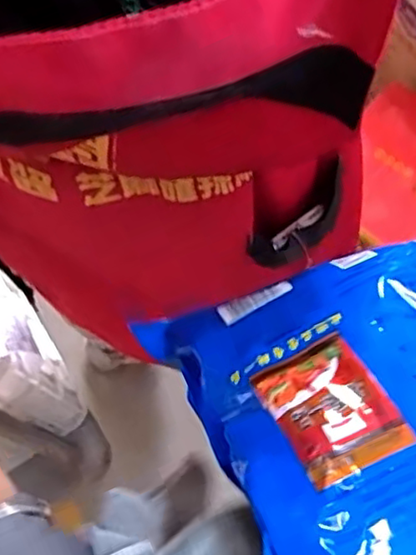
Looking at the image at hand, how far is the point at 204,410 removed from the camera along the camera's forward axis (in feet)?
1.066

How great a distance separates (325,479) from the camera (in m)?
0.264

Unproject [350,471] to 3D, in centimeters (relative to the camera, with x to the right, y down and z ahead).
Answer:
(6.3, 8.6, 26.3)

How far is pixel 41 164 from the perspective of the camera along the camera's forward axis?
0.413 meters

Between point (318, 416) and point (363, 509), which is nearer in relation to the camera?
point (363, 509)

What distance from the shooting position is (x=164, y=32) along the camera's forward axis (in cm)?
20.0

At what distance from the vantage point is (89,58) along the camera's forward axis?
204 millimetres

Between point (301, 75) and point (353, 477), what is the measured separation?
0.170 metres

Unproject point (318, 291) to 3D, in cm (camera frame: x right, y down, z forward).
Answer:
(6.3, 0.8, 35.1)

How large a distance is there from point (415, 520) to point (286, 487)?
0.191ft

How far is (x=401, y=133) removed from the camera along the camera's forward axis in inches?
43.87

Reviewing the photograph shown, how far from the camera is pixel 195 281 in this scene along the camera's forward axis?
1.699 feet

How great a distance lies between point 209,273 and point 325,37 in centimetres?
30.3

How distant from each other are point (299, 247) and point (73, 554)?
28.3cm

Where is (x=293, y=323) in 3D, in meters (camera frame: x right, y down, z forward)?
(0.046, 0.025, 0.331)

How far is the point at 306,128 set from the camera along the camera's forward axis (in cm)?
27.7

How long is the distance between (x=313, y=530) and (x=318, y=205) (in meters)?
0.304

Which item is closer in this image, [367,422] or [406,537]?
[406,537]

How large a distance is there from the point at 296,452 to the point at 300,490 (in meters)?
0.019

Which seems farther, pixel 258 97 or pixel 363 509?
pixel 258 97

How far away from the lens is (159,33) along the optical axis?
20.0cm
